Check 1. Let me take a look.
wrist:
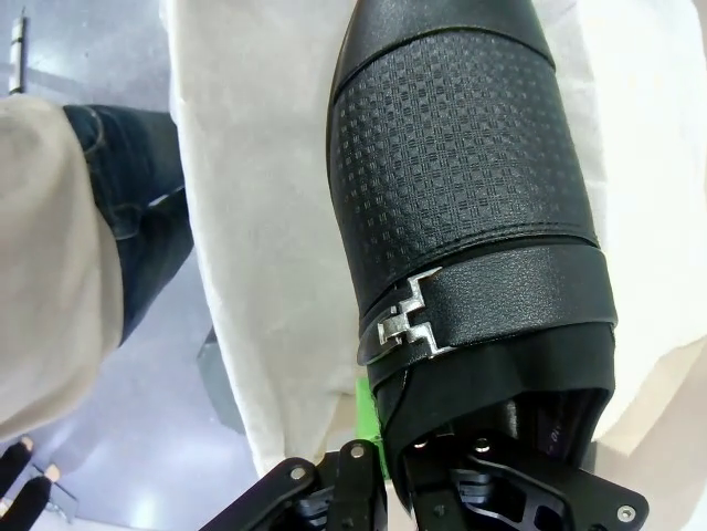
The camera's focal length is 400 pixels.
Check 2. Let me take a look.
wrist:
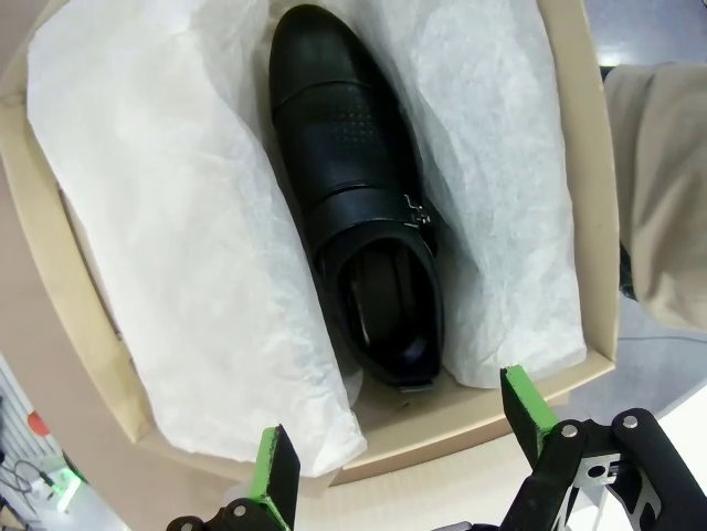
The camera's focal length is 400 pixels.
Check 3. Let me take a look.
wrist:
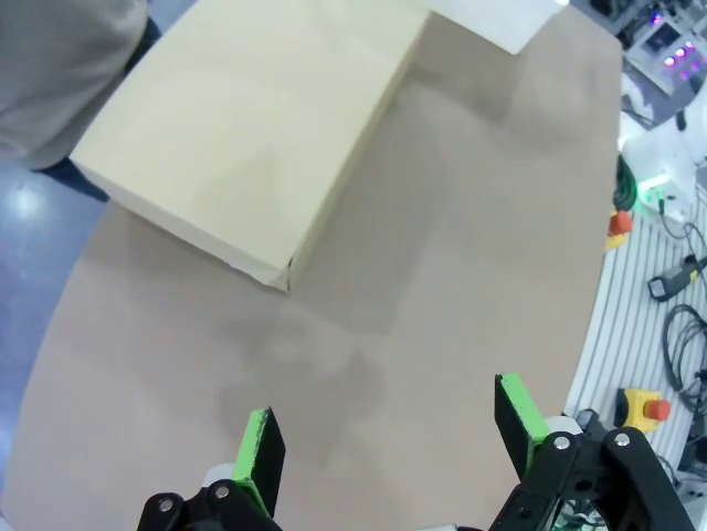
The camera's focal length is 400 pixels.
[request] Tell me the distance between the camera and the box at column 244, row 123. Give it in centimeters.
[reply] 30.7 cm
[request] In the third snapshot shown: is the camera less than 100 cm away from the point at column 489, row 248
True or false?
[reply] true
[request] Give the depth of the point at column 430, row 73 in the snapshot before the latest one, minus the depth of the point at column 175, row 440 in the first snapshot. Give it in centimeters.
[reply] -116.6 cm
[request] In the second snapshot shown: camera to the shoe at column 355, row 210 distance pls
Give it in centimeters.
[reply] 22.7 cm
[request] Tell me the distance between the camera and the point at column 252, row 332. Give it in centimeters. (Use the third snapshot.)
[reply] 39.7 cm
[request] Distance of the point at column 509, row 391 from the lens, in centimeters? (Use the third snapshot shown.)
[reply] 11.5 cm
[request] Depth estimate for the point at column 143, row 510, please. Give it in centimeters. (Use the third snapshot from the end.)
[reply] 148.1 cm
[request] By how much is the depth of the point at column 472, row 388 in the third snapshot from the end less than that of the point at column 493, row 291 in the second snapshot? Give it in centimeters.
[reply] 14.7 cm
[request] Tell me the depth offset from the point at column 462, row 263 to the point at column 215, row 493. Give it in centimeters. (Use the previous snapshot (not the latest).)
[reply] 17.6 cm
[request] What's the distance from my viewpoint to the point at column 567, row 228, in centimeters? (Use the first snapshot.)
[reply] 9.7 cm
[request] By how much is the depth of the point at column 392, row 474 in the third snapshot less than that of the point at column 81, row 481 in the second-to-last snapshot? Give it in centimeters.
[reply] 8.9 cm
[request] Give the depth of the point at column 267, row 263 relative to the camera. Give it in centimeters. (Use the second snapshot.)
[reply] 19.8 cm
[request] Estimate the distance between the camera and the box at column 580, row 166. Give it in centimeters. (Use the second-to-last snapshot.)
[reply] 23.1 cm
